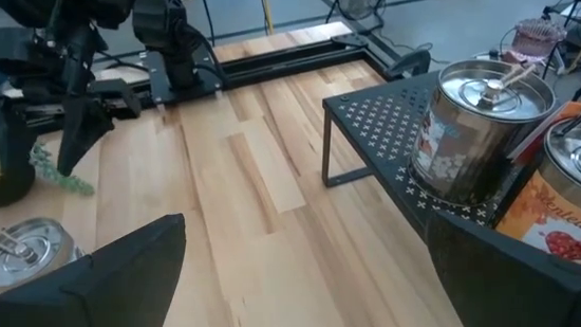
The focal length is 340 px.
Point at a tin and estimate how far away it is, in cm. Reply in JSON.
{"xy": [483, 115], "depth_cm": 22.2}
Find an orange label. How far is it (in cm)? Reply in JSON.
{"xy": [544, 220], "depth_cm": 20.2}
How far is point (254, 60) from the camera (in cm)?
70.6
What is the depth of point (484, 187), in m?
0.265
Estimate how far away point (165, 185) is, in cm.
49.6
